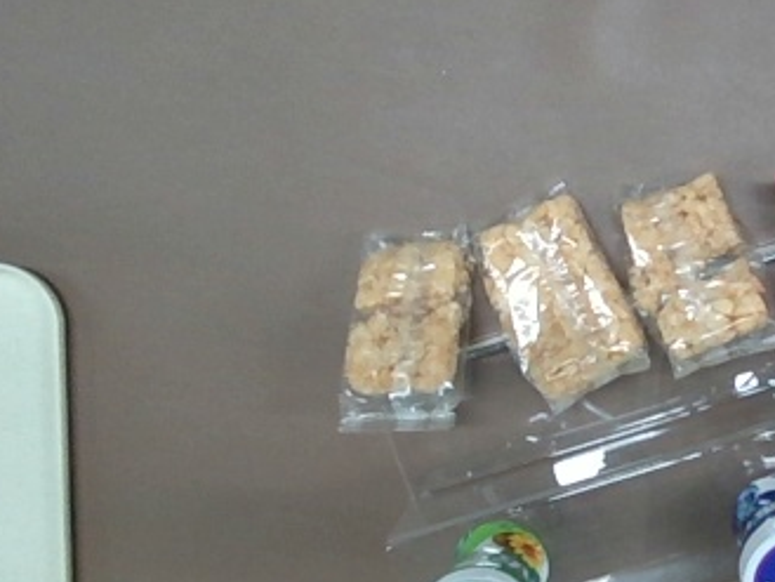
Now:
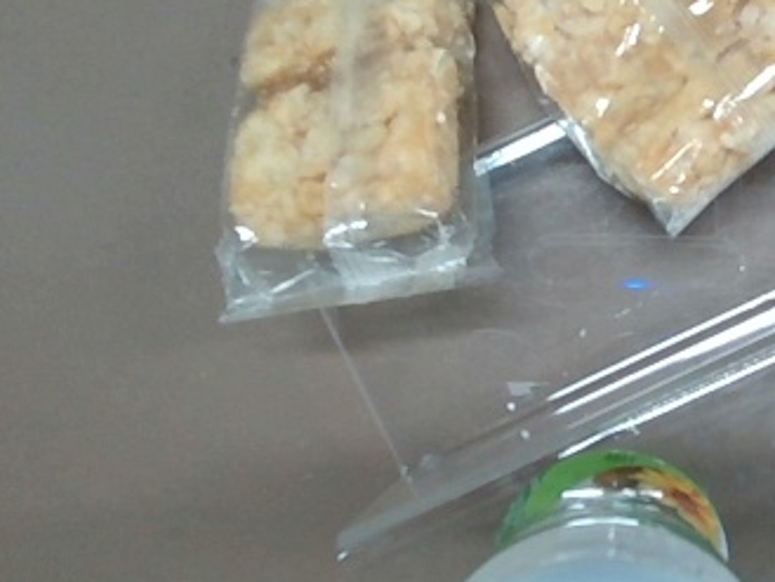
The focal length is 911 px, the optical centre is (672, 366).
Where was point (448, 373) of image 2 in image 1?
[439, 446]
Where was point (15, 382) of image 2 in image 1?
[209, 420]
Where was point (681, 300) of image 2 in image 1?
[563, 425]
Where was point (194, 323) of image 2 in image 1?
[308, 403]
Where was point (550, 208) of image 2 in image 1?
[499, 373]
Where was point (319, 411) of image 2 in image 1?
[369, 455]
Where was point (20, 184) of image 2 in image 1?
[223, 319]
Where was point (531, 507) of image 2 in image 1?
[470, 547]
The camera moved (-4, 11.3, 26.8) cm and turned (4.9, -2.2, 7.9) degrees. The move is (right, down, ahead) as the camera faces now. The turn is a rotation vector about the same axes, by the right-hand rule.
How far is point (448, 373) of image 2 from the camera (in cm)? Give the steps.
In image 1: (439, 446)
Lens distortion: small
Without the rotation = (439, 446) rotated by (-4.9, 2.2, -7.9) degrees = (492, 553)
Shift in y = 553 - 373 = 180 px
Pixels from centre = 553 - 366 = 187 px
Depth = (focal length × move down - pixels from centre × move ahead) / shift = (911 × 11.3 - 187 × 26.8) / 180 = (10294.3 - 5011.6) / 180 = 5282.7 / 180 = 29.3 cm
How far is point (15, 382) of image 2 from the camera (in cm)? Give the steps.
In image 1: (209, 420)
Lens distortion: too large to triangulate
Estimated depth ≈ 29.2 cm
